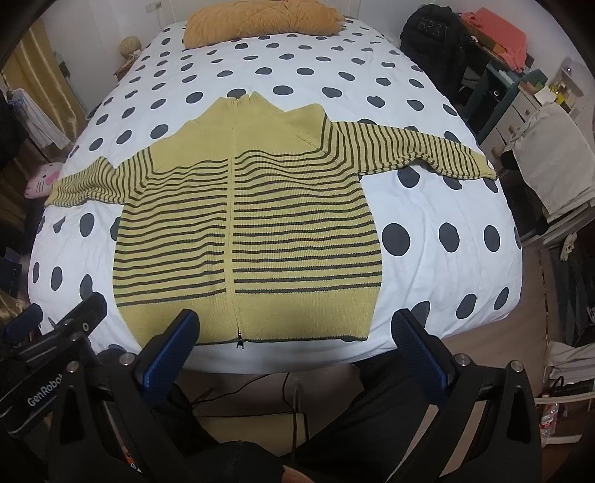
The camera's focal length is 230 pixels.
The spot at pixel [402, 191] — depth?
About 428 millimetres.
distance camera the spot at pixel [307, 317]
About 355 millimetres.
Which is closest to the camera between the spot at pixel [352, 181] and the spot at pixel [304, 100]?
The spot at pixel [352, 181].
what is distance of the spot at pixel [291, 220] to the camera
About 392 millimetres.
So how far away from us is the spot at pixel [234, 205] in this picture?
About 404 millimetres.
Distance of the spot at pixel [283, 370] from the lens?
About 380 millimetres.
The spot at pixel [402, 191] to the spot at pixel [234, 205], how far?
About 336 millimetres.
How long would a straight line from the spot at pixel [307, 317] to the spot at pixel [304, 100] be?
About 540 millimetres.
